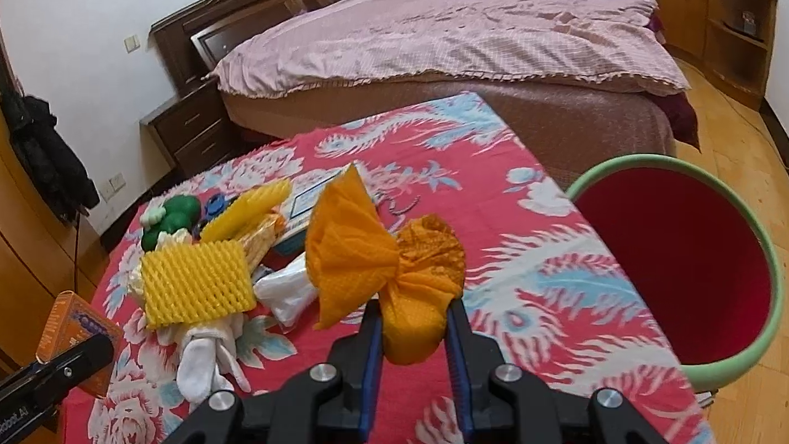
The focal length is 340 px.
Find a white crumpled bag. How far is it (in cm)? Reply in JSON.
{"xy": [287, 291], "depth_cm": 21.0}
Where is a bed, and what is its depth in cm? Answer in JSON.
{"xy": [466, 33], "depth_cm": 83.8}
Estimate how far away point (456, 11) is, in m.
1.273
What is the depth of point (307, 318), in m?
0.220
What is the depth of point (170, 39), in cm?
135.5
